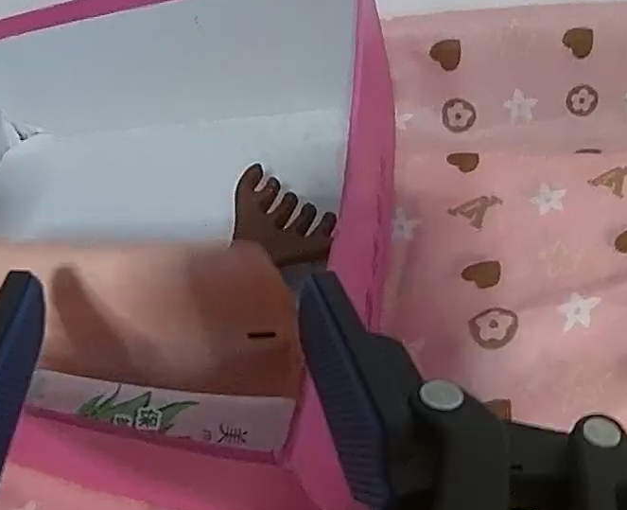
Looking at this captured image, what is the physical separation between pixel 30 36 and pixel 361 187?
264 mm

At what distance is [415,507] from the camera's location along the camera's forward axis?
77 mm

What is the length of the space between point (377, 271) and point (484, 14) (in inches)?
6.45

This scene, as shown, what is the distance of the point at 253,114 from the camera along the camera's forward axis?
358mm

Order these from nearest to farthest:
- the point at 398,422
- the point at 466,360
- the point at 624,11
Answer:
the point at 398,422 → the point at 466,360 → the point at 624,11

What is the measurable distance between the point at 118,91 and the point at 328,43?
0.477ft

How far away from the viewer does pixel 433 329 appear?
253 millimetres

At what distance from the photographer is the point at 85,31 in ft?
1.049

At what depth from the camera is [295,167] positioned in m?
0.333

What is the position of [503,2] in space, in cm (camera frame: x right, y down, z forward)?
(11.6, -13.6, 30.1)

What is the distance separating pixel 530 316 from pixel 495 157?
0.357 ft

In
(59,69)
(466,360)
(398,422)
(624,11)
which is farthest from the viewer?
(59,69)

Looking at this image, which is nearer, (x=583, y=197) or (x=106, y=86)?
(x=583, y=197)

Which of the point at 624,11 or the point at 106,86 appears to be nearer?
the point at 624,11

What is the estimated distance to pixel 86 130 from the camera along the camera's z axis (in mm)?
389

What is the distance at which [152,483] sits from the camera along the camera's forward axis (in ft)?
0.581

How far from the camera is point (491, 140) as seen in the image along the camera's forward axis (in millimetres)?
323

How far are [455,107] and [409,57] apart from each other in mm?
40

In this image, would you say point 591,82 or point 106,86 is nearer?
point 591,82

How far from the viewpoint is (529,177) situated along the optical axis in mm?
301

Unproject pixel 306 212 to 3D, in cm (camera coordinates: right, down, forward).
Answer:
(-0.3, -2.0, 27.5)

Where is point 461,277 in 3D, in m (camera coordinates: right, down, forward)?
(0.071, 0.012, 0.271)
